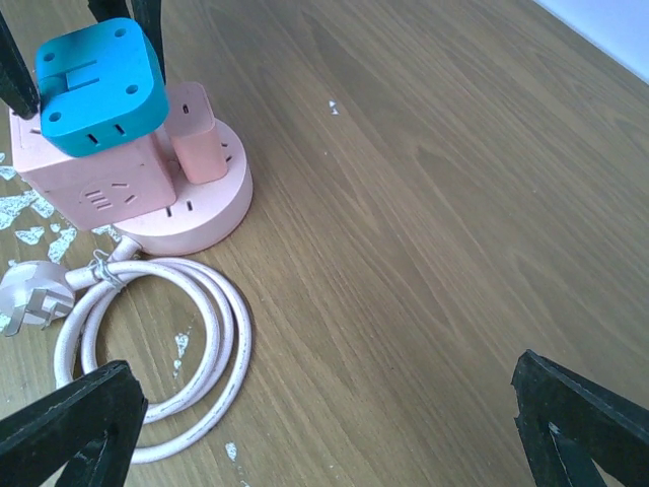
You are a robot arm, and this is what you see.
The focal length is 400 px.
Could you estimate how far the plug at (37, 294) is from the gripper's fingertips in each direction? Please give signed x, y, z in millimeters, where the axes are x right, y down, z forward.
(-160, -6, 121)
